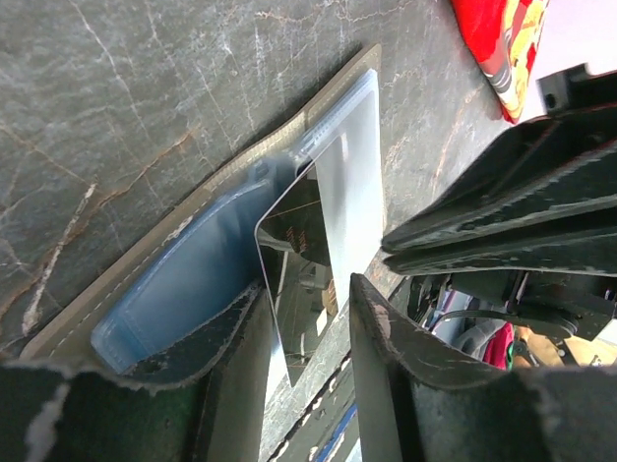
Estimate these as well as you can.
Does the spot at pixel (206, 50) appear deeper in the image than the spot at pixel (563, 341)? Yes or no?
No.
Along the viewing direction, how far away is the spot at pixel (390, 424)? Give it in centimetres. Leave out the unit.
6.9
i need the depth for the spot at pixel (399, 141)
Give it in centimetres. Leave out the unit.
23.4
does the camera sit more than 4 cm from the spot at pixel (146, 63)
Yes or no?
Yes.
